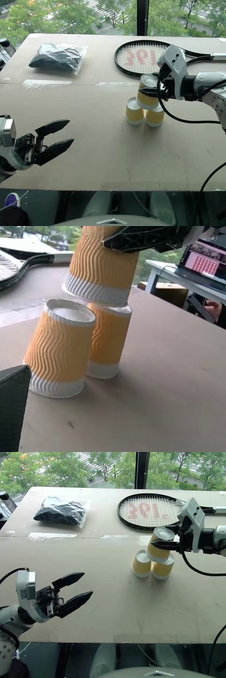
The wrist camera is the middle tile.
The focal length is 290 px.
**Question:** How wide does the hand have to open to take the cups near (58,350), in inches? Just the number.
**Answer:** 2.3

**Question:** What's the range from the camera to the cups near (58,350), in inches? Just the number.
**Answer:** 10.8

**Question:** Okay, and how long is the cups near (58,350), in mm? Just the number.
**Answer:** 100

